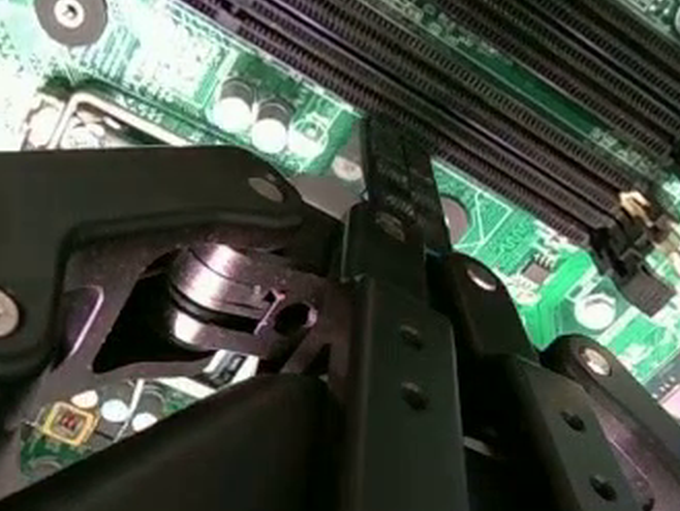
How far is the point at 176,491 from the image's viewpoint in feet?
0.235

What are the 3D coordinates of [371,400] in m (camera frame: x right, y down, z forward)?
(0.003, 0.015, 0.086)

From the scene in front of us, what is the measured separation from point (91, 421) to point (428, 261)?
0.301ft

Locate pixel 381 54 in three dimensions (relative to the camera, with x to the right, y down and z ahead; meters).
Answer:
(0.007, -0.033, 0.139)

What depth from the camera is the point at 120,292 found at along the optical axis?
0.342 feet

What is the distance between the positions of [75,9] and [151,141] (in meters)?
0.025

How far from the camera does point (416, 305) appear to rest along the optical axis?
0.359ft

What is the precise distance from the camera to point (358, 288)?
4.25 inches

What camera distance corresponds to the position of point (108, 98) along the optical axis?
0.148 meters

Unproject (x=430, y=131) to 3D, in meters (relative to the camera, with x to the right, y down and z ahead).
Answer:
(0.016, -0.021, 0.147)

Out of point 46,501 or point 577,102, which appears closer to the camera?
point 46,501

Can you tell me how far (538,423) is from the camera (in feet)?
0.323

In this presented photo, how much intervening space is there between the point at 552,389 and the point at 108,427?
0.115 metres

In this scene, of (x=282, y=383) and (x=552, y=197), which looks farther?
(x=552, y=197)

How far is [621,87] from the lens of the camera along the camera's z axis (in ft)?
0.462

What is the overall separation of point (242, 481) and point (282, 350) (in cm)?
4.8

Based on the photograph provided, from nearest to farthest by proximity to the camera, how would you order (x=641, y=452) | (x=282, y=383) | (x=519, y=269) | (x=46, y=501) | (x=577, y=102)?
1. (x=46, y=501)
2. (x=282, y=383)
3. (x=641, y=452)
4. (x=577, y=102)
5. (x=519, y=269)

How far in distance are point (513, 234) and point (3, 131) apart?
0.098 meters

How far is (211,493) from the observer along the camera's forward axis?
73mm

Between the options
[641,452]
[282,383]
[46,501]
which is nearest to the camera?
[46,501]

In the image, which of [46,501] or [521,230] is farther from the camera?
[521,230]

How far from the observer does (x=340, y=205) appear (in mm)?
146

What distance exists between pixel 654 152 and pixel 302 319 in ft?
0.227
